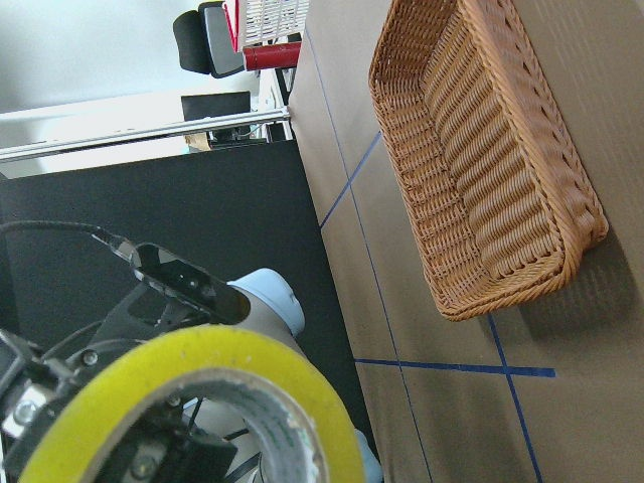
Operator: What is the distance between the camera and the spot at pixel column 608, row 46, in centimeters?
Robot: 34.1
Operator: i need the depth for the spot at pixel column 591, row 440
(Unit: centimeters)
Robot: 44.9
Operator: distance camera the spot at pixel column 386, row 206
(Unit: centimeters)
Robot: 84.6
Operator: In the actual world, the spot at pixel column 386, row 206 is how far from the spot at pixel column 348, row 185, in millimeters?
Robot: 227
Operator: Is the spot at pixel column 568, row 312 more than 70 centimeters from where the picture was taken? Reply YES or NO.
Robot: NO
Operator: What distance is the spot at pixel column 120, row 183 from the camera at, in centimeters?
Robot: 141.1
